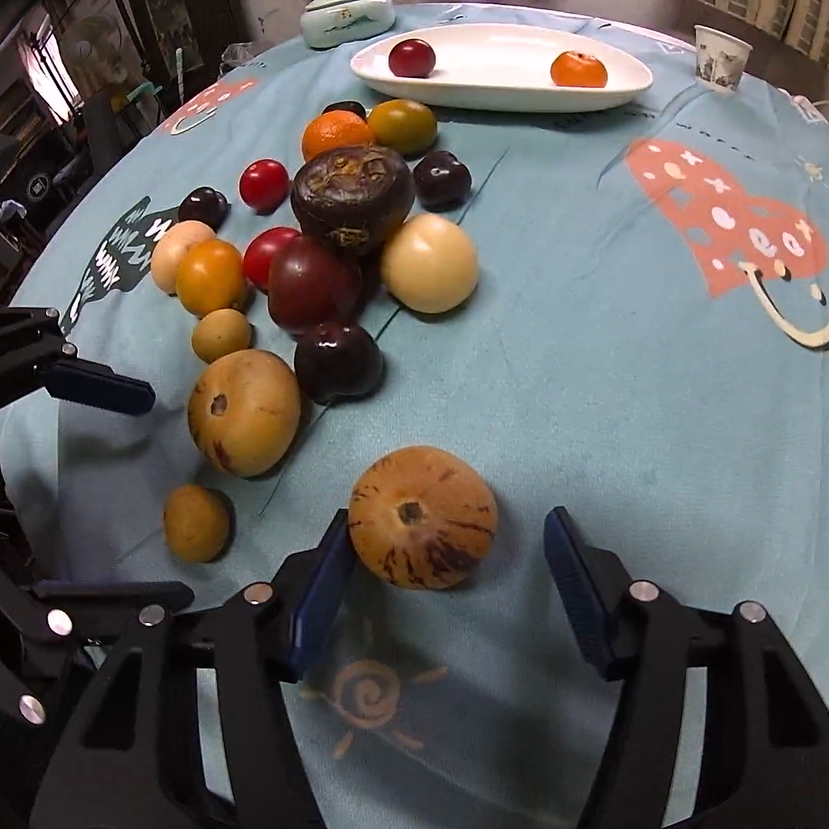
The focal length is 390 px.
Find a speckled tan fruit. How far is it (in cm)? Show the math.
Position in the image: (420, 507)
Opposite edges: (366, 471), (474, 565)
Apparent span = √((474 - 366)² + (565 - 471)²) = 143 px
Actual span ≈ 3.8 cm
Depth = focal length · actual span / apparent span = 390 · 3.8 / 143 = 10.4 cm
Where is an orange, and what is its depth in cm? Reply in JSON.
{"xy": [338, 127], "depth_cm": 16.5}
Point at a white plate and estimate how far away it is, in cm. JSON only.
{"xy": [495, 85], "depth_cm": 16.9}
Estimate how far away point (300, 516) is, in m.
0.13
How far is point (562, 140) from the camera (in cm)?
19.4
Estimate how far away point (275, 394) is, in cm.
11.8
